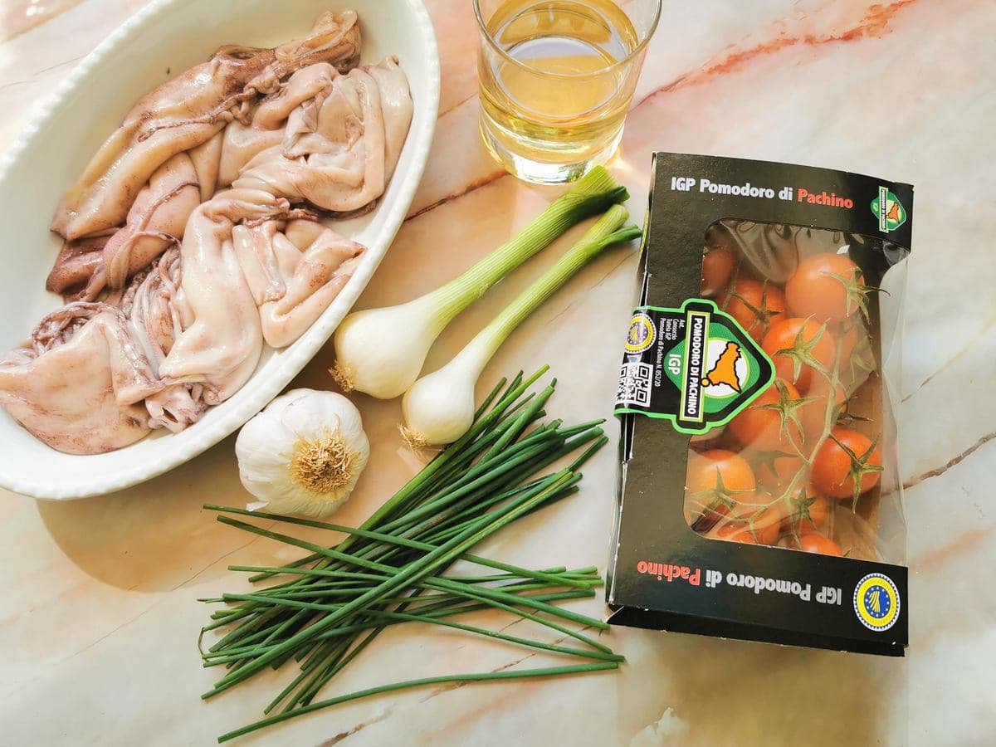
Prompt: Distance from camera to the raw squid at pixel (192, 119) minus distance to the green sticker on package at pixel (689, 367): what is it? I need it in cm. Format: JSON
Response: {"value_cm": 7.0}

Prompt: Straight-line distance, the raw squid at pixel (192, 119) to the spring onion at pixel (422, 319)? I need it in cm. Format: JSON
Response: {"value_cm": 13.1}

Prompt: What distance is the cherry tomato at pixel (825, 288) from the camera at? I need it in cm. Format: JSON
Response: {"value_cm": 46.7}

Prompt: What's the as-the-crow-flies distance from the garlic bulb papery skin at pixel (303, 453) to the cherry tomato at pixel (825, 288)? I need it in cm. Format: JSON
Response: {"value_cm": 21.0}

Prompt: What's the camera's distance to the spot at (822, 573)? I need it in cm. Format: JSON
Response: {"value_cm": 44.2}

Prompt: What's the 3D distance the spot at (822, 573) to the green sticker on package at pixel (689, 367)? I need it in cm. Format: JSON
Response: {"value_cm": 8.8}

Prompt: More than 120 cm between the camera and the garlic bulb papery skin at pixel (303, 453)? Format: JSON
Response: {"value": false}

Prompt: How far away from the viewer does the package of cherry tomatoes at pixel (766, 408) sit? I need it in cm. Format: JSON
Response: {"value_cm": 45.6}

